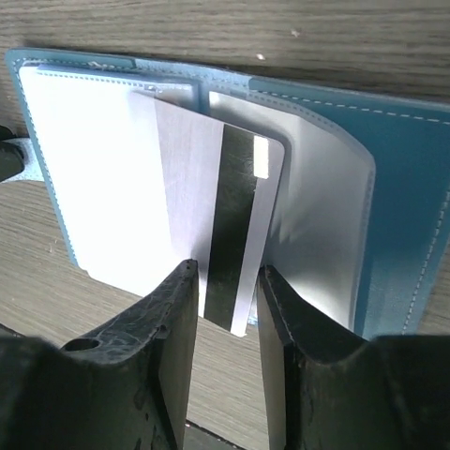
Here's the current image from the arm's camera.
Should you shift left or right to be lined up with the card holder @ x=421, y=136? right
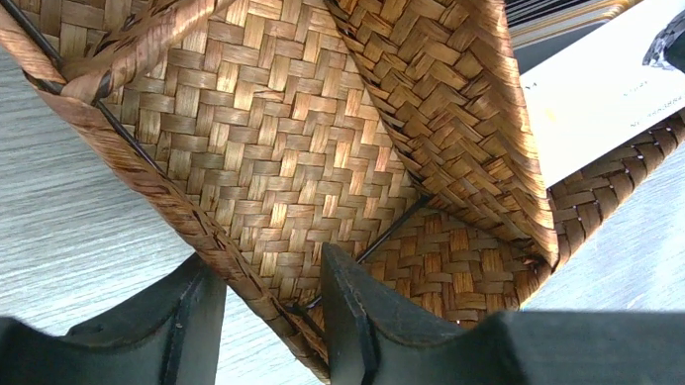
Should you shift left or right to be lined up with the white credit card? right
